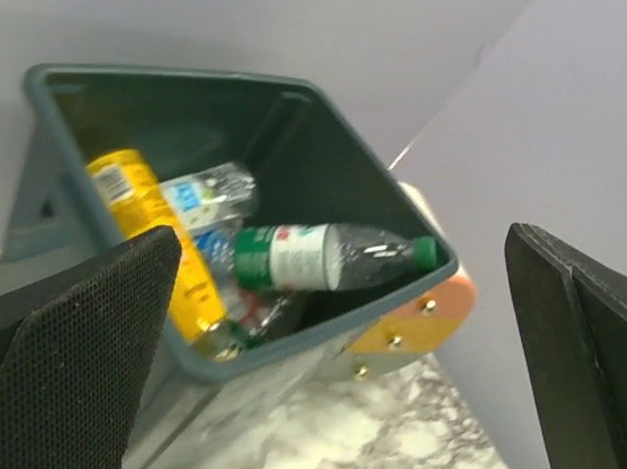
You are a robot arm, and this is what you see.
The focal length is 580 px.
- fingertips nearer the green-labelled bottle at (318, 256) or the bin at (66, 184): The bin.
